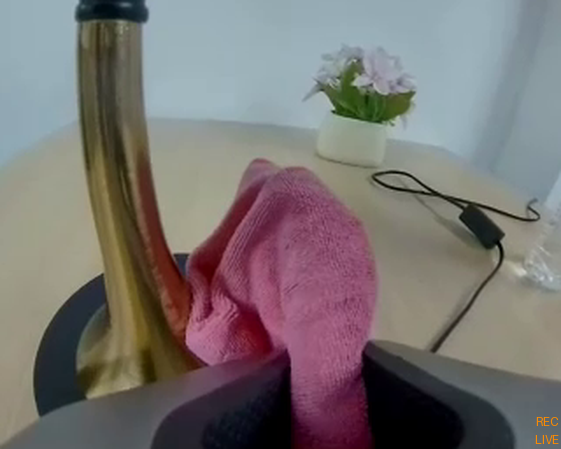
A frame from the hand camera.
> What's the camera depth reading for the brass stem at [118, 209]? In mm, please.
approx. 90 mm
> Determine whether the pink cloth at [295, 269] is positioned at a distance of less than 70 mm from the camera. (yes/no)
no
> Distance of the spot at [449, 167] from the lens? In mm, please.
approx. 527 mm
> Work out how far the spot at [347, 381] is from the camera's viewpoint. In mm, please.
approx. 81 mm
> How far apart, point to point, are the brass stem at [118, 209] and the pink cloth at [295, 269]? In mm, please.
approx. 68 mm
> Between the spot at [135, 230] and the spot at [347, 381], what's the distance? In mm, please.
approx. 94 mm
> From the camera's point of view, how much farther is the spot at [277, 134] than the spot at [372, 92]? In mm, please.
approx. 211 mm
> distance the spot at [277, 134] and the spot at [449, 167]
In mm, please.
approx. 408 mm
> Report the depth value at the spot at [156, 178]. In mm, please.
approx. 324 mm
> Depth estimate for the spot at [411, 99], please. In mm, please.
approx. 390 mm
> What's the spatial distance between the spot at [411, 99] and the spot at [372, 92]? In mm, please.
approx. 96 mm
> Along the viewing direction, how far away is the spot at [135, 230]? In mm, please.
approx. 97 mm
